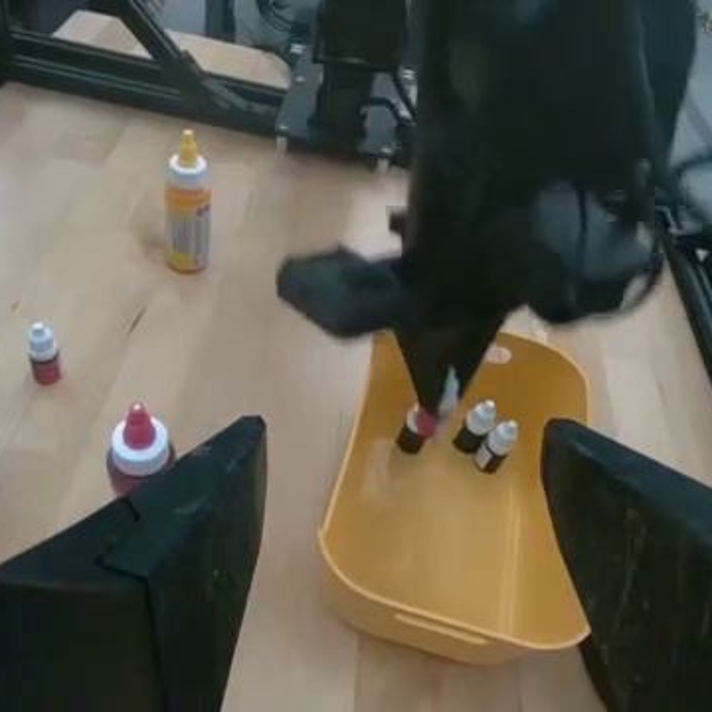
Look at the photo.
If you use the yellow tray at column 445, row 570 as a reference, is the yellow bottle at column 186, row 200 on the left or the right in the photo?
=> Left
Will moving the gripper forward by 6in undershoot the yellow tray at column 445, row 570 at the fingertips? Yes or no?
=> Yes
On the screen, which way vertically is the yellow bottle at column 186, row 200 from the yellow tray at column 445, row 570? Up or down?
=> Up
